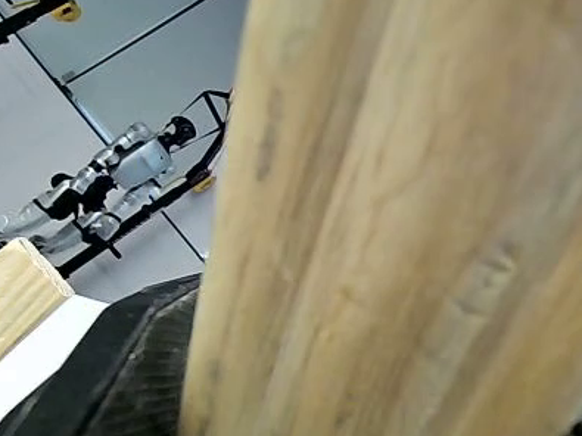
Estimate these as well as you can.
Operator: From the spot at pixel [214, 426], how far is the spot at pixel [553, 273] in cm?
Robot: Looks like 4.7 cm.
Operator: Depth reading at the spot at pixel [196, 339] in cm?
Robot: The spot at pixel [196, 339] sits about 6.2 cm away.
Operator: What's the range from the camera to the spot at pixel [19, 295] in cm?
Robot: 22.0 cm.
